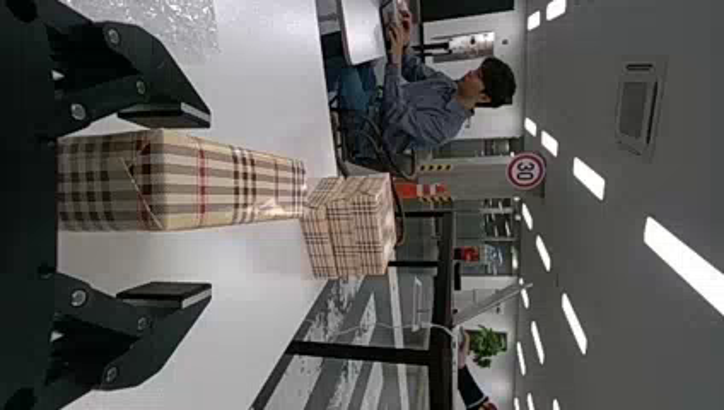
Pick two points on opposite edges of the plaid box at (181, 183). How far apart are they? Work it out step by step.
True size ~ 3.0 cm
Edge pixels: (181, 134), (181, 229)
Size in pixels = 229 - 134 = 95 px
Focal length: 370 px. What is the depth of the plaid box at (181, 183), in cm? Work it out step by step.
Depth = focal length * true size / size in pixels = 370 * 3.0 / 95 = 11.7 cm
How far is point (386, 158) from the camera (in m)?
1.827
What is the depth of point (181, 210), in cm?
11.4
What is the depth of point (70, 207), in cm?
11.4
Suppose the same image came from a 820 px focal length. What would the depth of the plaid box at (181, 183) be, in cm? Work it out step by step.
Depth = focal length * true size / size in pixels = 820 * 3.0 / 95 = 25.9 cm
